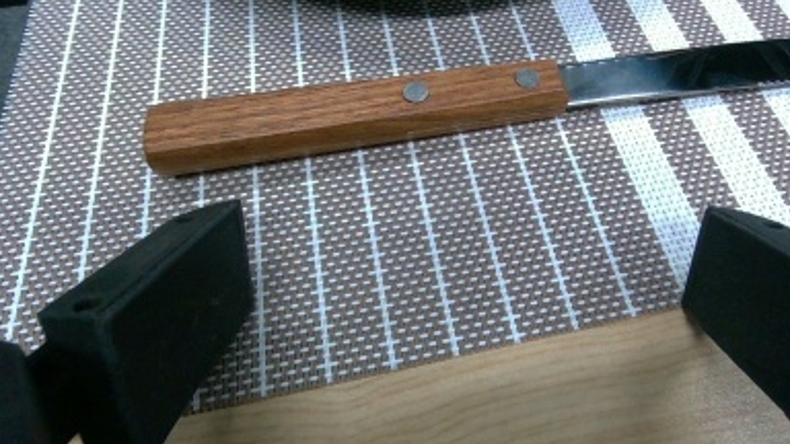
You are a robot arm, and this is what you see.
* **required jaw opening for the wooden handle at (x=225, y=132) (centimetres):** 1.5
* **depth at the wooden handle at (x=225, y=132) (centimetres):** 9.9
